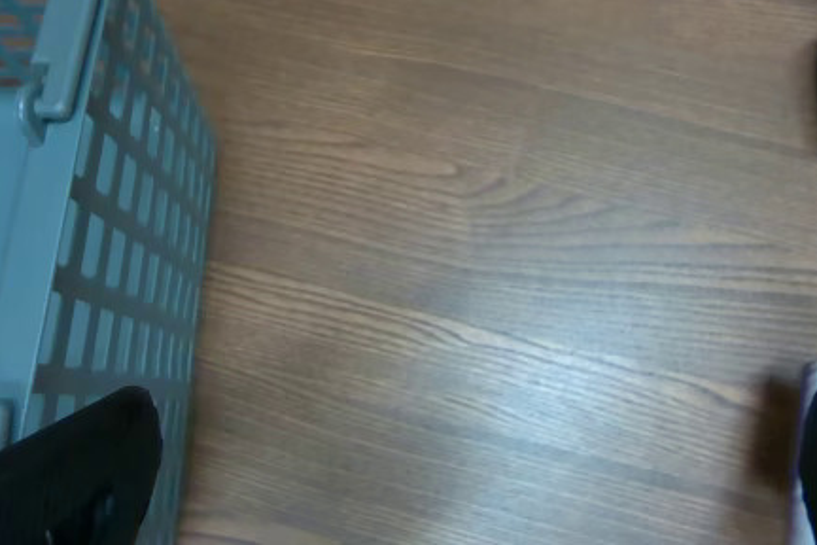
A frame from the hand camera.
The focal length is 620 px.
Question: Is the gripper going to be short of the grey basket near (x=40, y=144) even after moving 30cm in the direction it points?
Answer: no

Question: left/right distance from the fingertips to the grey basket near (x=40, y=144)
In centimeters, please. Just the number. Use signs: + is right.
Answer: -14.6

